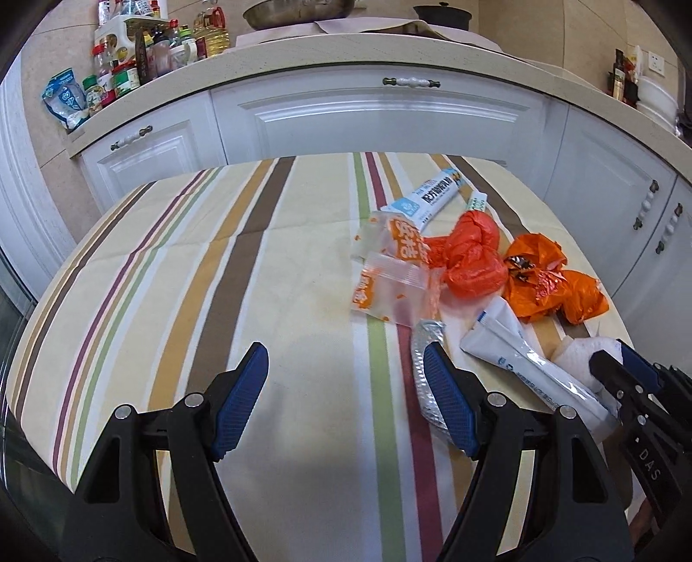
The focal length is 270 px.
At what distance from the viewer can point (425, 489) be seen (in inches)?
4.08

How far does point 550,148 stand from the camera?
496 mm

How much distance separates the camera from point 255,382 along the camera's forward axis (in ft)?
0.331

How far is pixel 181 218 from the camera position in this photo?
0.303m

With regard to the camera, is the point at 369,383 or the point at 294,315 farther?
the point at 294,315

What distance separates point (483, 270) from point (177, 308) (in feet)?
0.786

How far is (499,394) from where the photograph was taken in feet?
0.240

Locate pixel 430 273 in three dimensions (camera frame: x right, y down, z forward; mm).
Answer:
(54, -4, 167)

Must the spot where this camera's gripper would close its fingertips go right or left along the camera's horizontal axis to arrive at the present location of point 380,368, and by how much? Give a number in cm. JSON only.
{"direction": "right", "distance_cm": 2.1}

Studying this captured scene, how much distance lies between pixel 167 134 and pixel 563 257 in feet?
2.124

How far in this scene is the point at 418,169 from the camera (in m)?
0.354

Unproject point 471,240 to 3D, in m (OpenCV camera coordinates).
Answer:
(0.090, -0.028, 0.177)

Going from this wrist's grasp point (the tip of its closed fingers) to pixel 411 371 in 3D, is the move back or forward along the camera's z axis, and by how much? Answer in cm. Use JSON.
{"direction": "forward", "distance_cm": 2.4}

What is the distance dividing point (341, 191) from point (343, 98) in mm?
270

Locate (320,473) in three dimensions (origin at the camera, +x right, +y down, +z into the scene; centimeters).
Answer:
(-1.4, 10.3, 11.5)

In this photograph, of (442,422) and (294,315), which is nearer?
(442,422)

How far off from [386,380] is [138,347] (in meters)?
0.202

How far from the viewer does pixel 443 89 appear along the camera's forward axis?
0.424 metres

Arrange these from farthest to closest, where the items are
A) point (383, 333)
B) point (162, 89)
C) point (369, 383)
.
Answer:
1. point (162, 89)
2. point (383, 333)
3. point (369, 383)

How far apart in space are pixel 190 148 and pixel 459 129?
58.6 cm

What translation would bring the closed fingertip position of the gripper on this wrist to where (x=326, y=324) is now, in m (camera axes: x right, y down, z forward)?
(-0.014, -0.003, 0.052)

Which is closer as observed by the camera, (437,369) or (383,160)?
(437,369)

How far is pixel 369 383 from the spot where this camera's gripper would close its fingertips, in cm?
3.7

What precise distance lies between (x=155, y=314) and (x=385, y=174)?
322 mm

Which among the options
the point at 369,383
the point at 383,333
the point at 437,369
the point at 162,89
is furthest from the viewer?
the point at 162,89

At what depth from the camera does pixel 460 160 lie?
0.387 m

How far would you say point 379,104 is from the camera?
44.7cm
